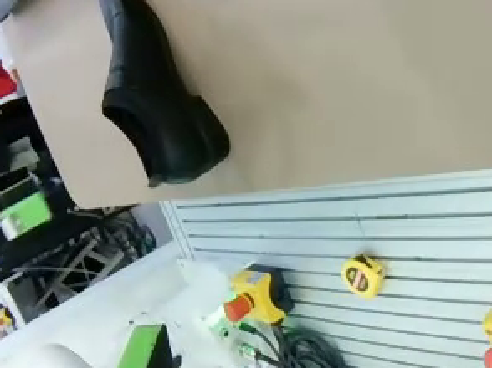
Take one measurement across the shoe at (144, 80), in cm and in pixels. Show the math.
True size: about 9.6 cm
Edges: (102, 106), (174, 63)
Apparent size = sqrt((174 - 102)^2 + (106 - 63)^2) = 84 px
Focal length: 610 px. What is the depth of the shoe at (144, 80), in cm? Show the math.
Distance from the camera = focal length * true size / apparent size = 610 * 9.6 / 84 = 69.7 cm
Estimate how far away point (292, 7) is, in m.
0.545
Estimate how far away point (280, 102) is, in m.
0.608
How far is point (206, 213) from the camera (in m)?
1.078
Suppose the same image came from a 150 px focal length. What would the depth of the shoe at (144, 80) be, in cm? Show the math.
Distance from the camera = focal length * true size / apparent size = 150 * 9.6 / 84 = 17.1 cm
